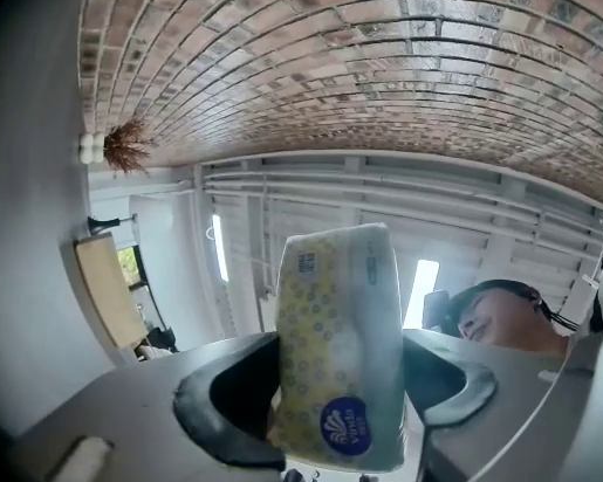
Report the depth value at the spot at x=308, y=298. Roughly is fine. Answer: approximately 10 cm
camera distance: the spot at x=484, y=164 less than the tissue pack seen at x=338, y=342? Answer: nope
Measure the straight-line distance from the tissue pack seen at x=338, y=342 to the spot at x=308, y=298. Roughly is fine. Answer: approximately 3 cm
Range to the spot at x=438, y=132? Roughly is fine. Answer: approximately 61 cm
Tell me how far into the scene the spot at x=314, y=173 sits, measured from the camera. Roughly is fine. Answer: approximately 172 cm
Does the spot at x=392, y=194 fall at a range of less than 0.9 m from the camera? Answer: nope
